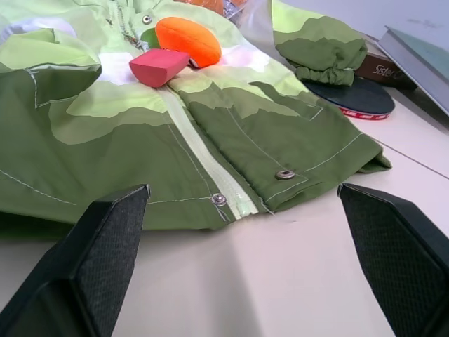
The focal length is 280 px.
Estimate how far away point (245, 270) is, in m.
0.16
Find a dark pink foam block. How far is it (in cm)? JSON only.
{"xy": [156, 66], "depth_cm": 28.4}
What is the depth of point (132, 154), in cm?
18.8
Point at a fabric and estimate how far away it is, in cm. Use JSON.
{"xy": [325, 50], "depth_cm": 38.9}
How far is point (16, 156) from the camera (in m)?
0.13
